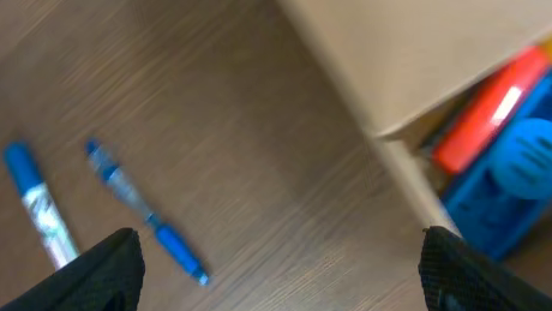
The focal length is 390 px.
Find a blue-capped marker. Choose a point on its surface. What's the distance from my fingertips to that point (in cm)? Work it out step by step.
Where the fingertips would meet: pixel (282, 247), depth ≈ 9.5 cm
Blue-capped marker: pixel (102, 162), depth ≈ 30.8 cm
Forward = object depth − fingertip depth = 30.8 − 9.5 = 21.3 cm
Right of the fingertips ≈ -14.5 cm
Down from the fingertips ≈ 0.9 cm
Total distance = √(forward² + right² + down²) = √(21.3² + (-14.5)² + 0.9²) = 25.8 cm
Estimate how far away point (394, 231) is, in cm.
29.4
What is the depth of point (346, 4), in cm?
20.6
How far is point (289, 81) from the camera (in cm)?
29.4
